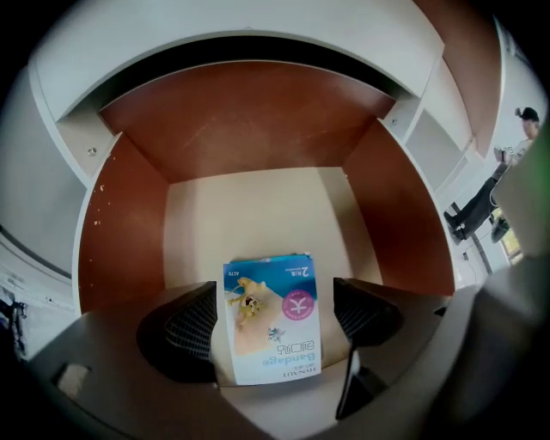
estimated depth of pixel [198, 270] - 14.2 cm
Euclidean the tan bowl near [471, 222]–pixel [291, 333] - Not in this picture
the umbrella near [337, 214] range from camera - Umbrella not visible
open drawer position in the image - [249, 137]
